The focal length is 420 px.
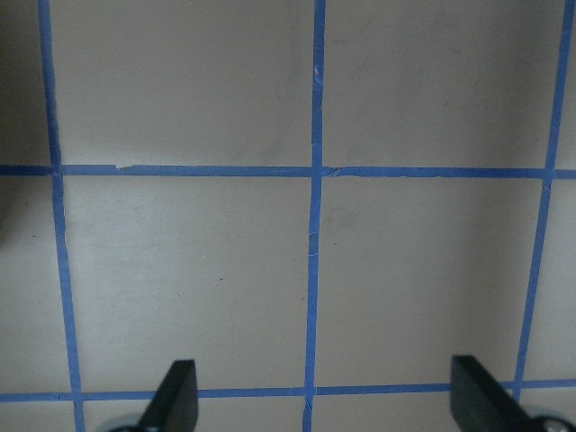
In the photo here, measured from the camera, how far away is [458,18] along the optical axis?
0.392m

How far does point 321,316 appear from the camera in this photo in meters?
0.442

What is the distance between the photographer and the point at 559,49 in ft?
1.321

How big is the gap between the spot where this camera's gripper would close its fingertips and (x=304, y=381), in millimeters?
320

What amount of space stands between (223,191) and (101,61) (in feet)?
0.526

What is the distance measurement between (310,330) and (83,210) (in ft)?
0.848

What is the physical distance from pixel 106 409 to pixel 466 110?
1.590 feet

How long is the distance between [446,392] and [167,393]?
1.423ft

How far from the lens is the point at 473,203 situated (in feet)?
1.405

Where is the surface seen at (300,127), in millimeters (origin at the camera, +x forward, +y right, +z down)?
(403, 10, -85)

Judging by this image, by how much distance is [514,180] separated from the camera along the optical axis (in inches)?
16.77

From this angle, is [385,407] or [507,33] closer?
[507,33]

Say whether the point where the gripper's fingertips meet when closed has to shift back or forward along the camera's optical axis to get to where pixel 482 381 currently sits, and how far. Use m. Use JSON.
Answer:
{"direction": "back", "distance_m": 0.036}

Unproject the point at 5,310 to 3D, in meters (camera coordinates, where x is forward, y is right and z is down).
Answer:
(0.419, -0.286, 0.096)

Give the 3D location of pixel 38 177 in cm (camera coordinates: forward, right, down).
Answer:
(39.6, -23.8, -3.6)

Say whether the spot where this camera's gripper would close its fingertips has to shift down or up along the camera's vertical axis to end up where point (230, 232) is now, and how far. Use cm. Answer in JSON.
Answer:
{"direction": "up", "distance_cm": 4.1}

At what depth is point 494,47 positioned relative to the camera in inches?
15.70

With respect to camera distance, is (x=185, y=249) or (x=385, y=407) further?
(x=385, y=407)

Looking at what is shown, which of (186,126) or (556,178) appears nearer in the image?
(186,126)

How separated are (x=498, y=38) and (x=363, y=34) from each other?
13.1 centimetres

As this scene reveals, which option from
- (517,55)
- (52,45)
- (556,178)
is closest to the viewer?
(52,45)

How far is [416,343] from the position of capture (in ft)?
1.494

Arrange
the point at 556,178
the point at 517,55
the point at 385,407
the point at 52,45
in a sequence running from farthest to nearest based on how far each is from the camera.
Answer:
the point at 385,407, the point at 556,178, the point at 517,55, the point at 52,45

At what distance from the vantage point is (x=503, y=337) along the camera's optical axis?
46.1 cm

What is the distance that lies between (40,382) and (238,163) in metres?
0.311

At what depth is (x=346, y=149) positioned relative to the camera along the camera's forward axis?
0.410m

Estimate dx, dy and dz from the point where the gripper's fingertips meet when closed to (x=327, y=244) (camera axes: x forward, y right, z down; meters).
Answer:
(0.267, 0.026, -0.029)
